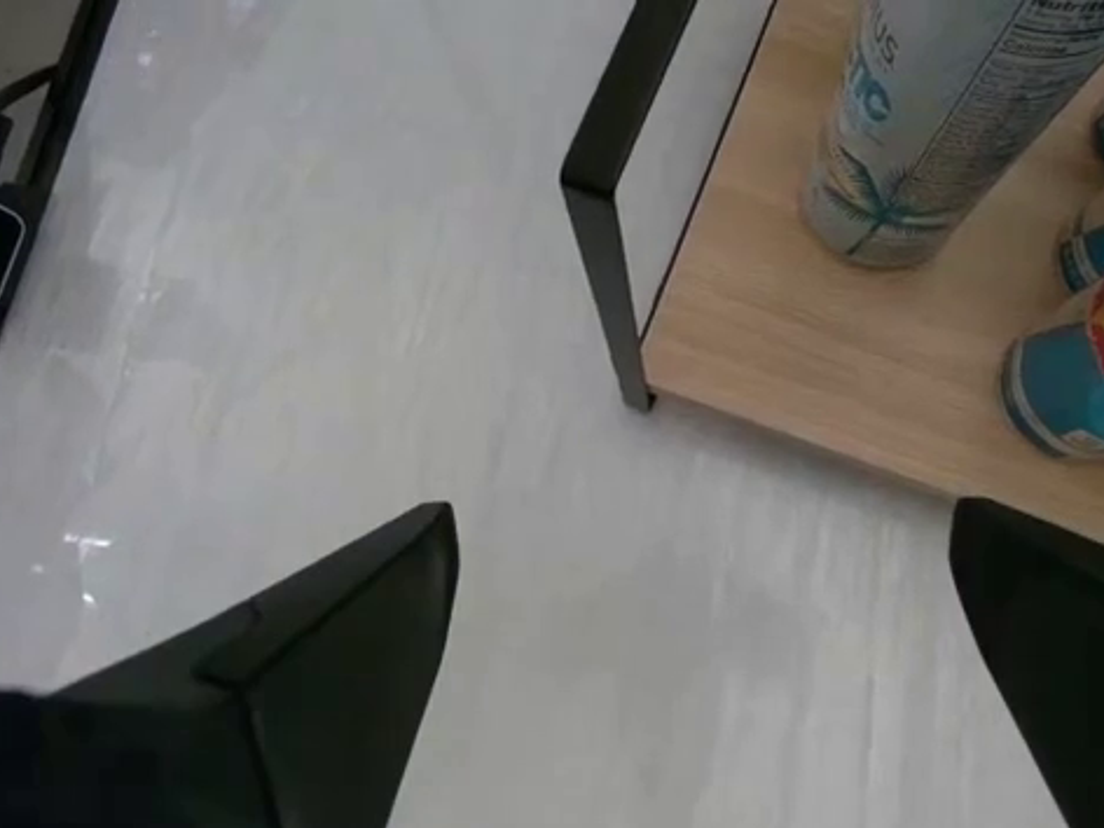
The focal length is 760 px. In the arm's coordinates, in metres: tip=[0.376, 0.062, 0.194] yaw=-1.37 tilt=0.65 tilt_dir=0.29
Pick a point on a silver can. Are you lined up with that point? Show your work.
Silver can: at (969, 69)
Where the gripper would land, going straight down: (697, 610)
Gap right in the image ≈ 0.060 m
Gap up in the image ≈ 0.109 m
Image right, in the arm's axes = (cos(yaw), sin(yaw)) = (cos(-1.37), sin(-1.37)) = (0.199, -0.980)
Image up, in the arm's axes = (-sin(yaw), cos(yaw)) = (0.980, 0.199)
Move = gap right · image right + gap up · image up = 0.060 · (0.199, -0.980) + 0.109 · (0.980, 0.199) = (0.119, -0.037) m
New position = tip + move = (0.376, 0.062) + (0.119, -0.037) = (0.495, 0.025) m
Length of the move = √(0.119² + (-0.037)²) = 0.125 m
Lined up (within 0.02 m)? 0.125 ≥ 0.02, so no
